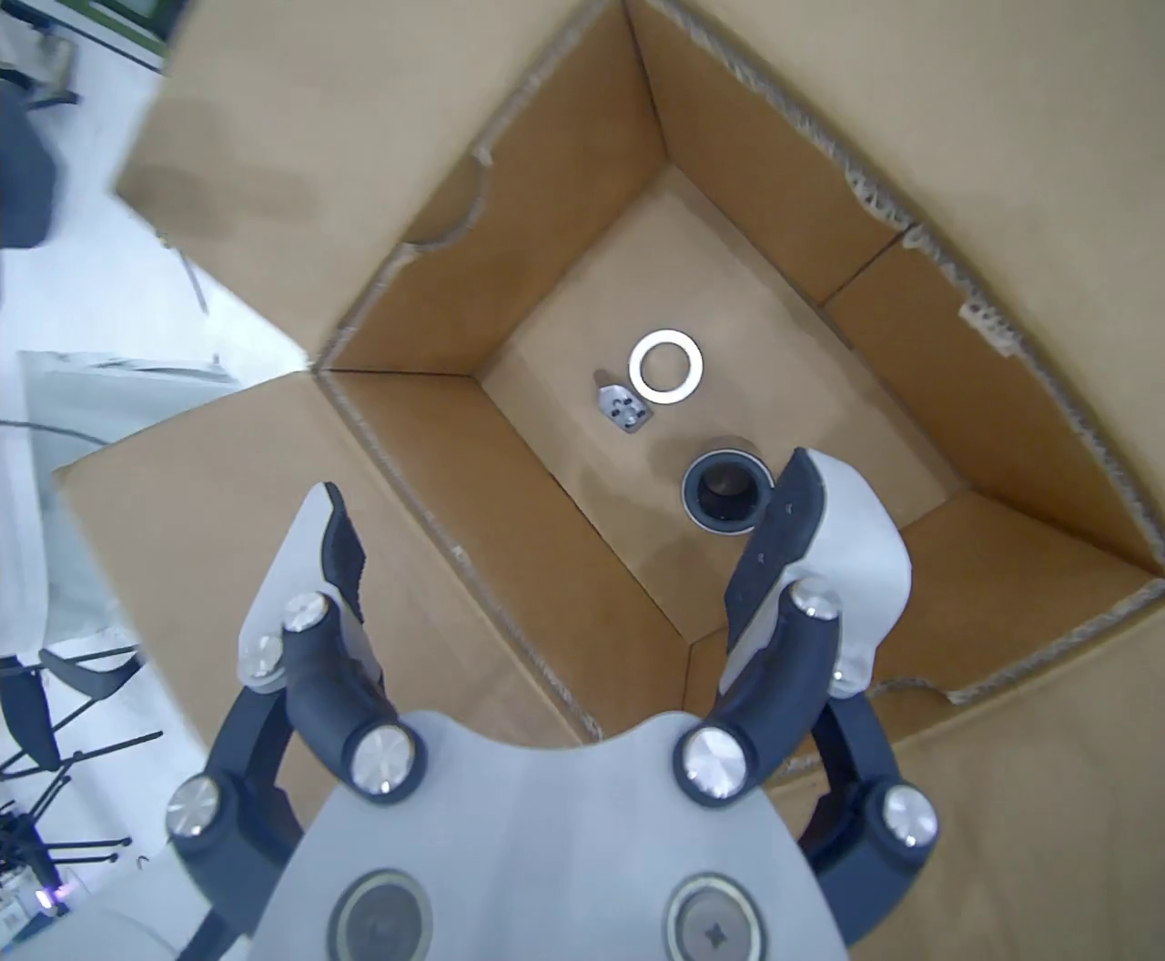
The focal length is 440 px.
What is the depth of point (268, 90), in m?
0.172
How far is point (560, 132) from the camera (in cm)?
20.3
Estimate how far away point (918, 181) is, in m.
0.125
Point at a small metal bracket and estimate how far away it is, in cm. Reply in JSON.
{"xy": [623, 406], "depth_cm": 31.4}
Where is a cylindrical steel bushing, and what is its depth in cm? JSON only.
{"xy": [724, 492], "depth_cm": 31.0}
